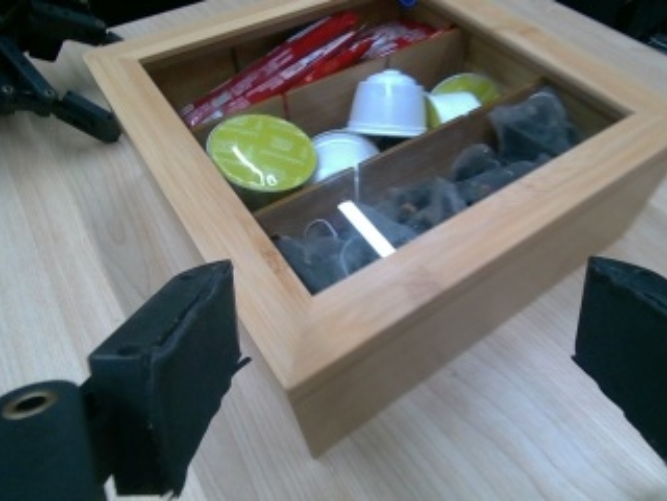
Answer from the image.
### How wide is the cup near 388,113 from the gripper's point of view?
A) 6.0 centimeters B) 4.0 centimeters
B

### From where this photo was taken, how far away is the box near 355,339?
A) 41.1 centimeters B) 24.3 centimeters C) 8.5 centimeters D) 14.4 centimeters
D

### What's the distance between the box near 355,339 and the cup near 388,113?
A) 3.2 centimeters B) 14.6 centimeters C) 5.3 centimeters D) 8.8 centimeters
B

